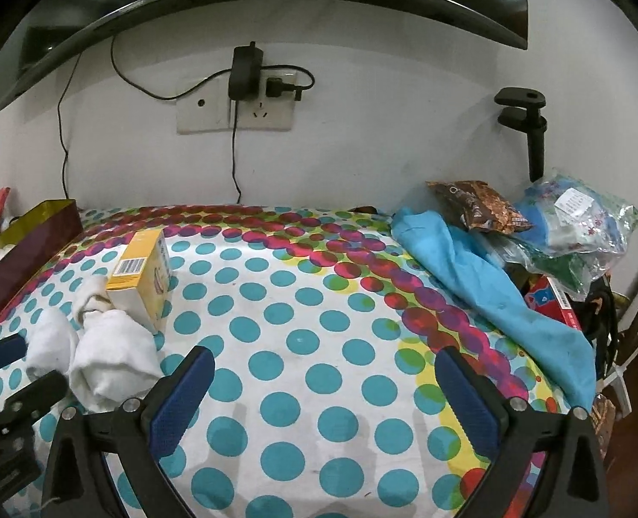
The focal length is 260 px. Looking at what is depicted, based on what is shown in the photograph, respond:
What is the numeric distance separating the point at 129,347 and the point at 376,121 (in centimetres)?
37.1

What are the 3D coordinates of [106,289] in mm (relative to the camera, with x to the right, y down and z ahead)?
(-151, 19, 141)

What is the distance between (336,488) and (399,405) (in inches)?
2.71

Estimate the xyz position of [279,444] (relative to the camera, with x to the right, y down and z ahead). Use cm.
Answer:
(-2.3, 10.5, 12.1)

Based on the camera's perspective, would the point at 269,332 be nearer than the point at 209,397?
No

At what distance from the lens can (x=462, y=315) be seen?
221 mm

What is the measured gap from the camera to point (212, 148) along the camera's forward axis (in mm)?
337

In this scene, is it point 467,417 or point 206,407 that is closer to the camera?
point 467,417

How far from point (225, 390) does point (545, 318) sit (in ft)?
0.895

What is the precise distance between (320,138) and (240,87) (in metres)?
0.132

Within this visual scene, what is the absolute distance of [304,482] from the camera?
0.102 metres

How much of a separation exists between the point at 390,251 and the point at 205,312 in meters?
0.215

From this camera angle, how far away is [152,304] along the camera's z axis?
17.4 cm

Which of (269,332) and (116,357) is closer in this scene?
(116,357)

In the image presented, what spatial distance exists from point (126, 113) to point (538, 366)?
61.8 centimetres

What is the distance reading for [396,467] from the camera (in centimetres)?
11.0

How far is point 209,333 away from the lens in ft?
0.601

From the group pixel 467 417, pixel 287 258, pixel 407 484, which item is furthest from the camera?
pixel 287 258

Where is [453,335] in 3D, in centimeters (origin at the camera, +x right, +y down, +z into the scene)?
(11.7, 6.6, 20.0)

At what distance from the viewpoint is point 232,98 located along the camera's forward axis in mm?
259

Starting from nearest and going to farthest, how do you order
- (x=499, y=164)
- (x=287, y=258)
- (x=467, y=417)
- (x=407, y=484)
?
(x=467, y=417)
(x=407, y=484)
(x=287, y=258)
(x=499, y=164)

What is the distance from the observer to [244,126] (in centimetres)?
32.0

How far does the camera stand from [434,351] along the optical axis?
0.185 m
